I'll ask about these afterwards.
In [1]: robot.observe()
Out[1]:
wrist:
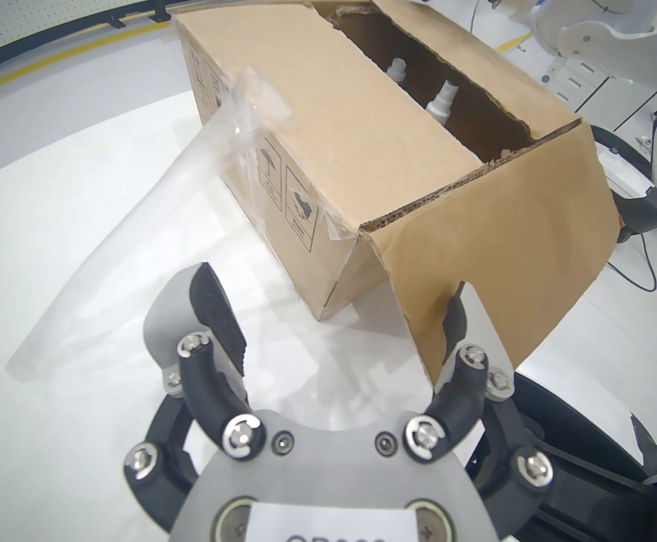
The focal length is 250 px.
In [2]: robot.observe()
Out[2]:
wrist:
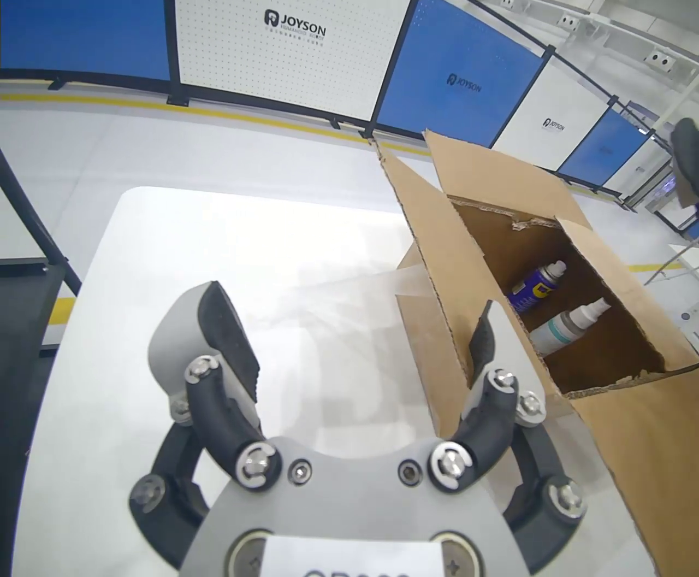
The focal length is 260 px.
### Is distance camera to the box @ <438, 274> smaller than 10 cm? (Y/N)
N.

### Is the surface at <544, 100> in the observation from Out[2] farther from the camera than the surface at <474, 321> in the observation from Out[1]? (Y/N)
Y.

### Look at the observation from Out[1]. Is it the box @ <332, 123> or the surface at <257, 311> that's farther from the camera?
surface at <257, 311>

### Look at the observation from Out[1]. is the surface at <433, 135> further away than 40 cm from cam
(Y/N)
N.

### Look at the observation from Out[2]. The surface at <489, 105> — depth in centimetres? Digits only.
244.6

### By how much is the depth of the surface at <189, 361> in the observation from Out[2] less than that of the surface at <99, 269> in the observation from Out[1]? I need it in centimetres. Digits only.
15.3

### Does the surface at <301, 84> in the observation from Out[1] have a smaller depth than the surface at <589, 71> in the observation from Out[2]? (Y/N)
Y.

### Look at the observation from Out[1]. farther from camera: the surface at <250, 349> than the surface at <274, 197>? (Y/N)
Y.

